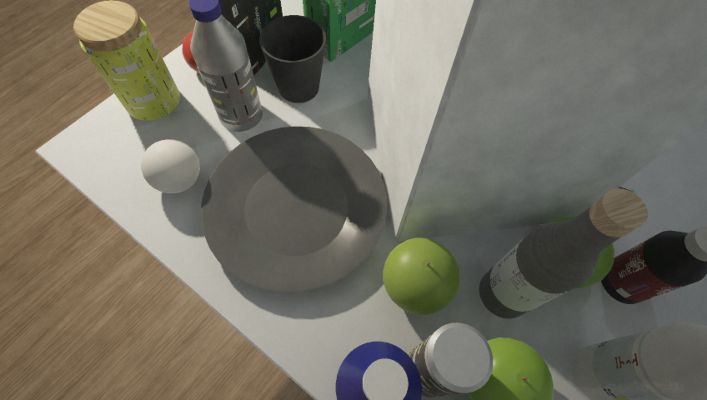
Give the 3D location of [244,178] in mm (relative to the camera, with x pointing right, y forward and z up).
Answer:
(-141, 537, 28)

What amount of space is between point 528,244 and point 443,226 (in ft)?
0.436

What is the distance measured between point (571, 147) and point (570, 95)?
0.081 metres

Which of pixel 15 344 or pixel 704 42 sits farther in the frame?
pixel 15 344

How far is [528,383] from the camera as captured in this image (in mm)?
375

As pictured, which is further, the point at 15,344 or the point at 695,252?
the point at 15,344

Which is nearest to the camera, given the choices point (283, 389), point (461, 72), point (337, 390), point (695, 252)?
point (461, 72)

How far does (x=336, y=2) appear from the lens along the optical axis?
22.08 inches

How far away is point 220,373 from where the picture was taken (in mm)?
1077

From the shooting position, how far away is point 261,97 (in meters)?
0.609

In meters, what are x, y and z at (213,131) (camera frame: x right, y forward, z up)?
(-0.195, 0.580, 0.096)

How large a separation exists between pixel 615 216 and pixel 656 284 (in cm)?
21.5

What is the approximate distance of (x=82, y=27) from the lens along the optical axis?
18.38 inches

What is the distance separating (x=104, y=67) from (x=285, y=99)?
0.228 m

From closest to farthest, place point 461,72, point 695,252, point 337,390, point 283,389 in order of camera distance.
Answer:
point 461,72, point 337,390, point 695,252, point 283,389

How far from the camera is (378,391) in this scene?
0.275 meters

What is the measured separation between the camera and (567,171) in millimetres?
403

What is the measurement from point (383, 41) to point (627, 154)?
0.879 feet

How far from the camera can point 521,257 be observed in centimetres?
37.6

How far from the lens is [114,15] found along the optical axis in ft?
1.567

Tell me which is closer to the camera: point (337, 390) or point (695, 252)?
point (337, 390)

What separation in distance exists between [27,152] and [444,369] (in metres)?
1.567

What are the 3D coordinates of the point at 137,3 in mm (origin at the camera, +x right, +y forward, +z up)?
(-878, 1691, 800)
